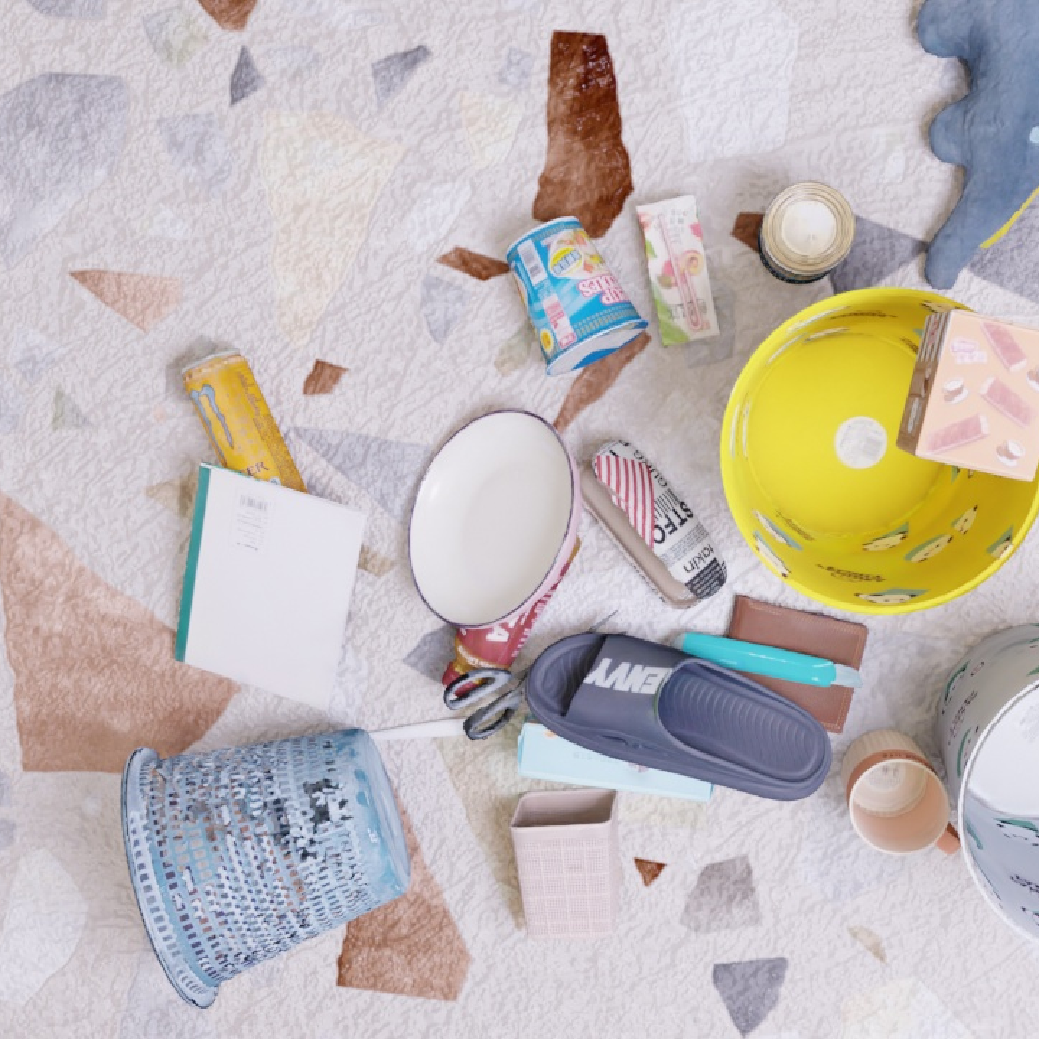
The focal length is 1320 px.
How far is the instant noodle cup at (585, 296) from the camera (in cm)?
112.5
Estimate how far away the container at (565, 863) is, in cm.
118.3
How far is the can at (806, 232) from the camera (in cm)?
109.6
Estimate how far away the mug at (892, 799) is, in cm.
115.0
